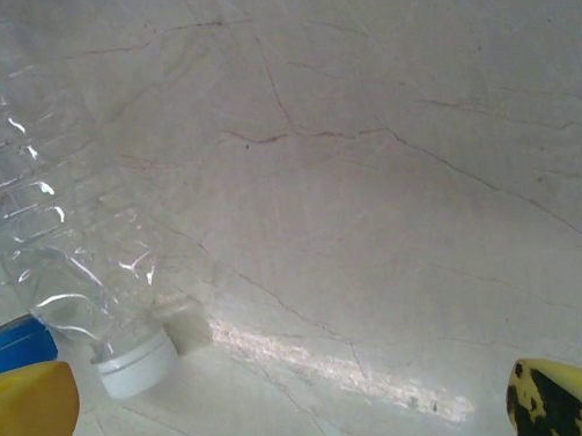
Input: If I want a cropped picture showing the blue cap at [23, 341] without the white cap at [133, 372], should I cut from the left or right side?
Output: right
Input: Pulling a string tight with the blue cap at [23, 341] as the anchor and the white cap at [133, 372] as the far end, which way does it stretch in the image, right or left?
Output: right
